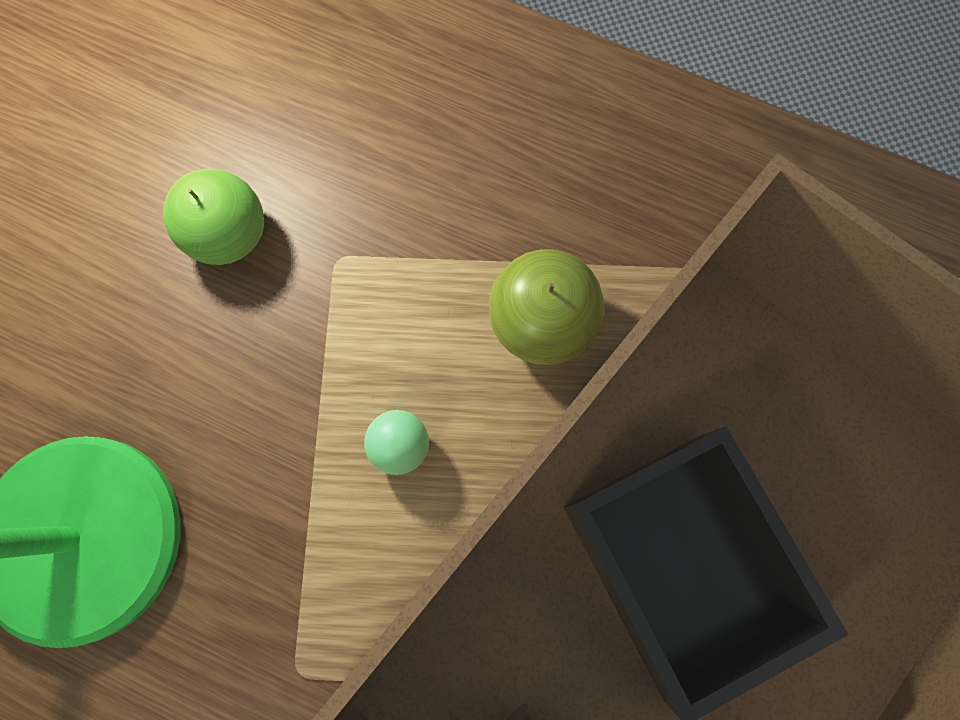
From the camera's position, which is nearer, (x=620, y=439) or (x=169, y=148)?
(x=620, y=439)

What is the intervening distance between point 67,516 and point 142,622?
8.0 centimetres

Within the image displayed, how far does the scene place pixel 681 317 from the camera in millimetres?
448

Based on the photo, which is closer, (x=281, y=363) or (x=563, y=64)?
(x=281, y=363)

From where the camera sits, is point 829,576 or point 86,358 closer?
point 829,576

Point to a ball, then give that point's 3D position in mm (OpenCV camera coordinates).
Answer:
(396, 442), at (-49, 49, 396)

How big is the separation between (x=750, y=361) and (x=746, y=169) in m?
0.14

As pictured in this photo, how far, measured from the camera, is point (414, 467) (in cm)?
40.9

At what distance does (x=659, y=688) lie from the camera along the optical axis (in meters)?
0.39

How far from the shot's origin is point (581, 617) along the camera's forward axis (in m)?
0.41

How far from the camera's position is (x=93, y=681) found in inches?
16.05

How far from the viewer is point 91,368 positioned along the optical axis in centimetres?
45.1

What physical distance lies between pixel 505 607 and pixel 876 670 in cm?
22.3

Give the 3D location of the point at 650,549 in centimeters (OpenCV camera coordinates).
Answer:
(10.5, 11.7, 41.3)

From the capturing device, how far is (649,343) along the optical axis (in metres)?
0.45

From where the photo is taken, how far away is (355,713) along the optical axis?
0.39m

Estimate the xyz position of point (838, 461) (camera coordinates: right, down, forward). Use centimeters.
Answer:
(22.8, 6.5, 42.6)

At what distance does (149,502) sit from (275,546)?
0.08 m
